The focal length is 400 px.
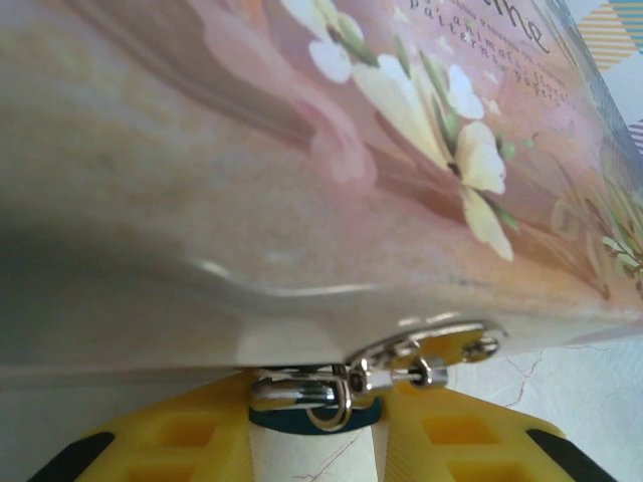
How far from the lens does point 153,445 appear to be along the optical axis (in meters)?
0.063

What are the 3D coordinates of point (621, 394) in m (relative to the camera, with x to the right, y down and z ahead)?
(0.199, 0.099, 0.255)

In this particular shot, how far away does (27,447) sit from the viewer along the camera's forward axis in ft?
0.254

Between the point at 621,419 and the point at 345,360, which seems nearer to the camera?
the point at 345,360

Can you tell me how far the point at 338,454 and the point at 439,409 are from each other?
5.9cm

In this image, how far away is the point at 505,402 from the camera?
0.177 metres

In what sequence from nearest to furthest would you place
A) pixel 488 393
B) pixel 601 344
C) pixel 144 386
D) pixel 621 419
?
pixel 144 386 → pixel 488 393 → pixel 621 419 → pixel 601 344

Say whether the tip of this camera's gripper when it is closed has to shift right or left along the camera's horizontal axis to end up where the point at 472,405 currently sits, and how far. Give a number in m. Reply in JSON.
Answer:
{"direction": "right", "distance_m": 0.028}

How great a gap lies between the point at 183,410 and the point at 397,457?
39mm

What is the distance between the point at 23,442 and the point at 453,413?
0.273 feet

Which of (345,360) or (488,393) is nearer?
(345,360)

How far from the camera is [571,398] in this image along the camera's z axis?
8.41 inches

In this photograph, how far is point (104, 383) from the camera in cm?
8.8

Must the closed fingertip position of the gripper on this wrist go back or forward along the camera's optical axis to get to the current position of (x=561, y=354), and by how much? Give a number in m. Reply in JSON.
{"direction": "forward", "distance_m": 0.134}

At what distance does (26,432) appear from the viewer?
7.8cm

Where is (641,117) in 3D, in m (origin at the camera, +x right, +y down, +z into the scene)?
(0.452, -0.173, 0.542)

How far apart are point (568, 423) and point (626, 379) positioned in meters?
0.108

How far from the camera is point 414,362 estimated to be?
68 mm

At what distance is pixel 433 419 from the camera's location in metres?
0.069

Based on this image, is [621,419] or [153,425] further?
[621,419]

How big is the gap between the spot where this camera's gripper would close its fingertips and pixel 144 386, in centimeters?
4.2

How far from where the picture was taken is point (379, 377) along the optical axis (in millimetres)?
67

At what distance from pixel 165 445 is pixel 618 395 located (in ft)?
0.969

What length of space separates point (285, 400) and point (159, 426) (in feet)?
0.073

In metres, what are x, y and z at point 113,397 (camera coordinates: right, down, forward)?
(-0.046, 0.035, 0.089)

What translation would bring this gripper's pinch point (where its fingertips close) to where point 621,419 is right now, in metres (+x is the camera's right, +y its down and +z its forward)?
(0.188, 0.074, 0.148)

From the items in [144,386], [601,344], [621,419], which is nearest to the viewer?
[144,386]
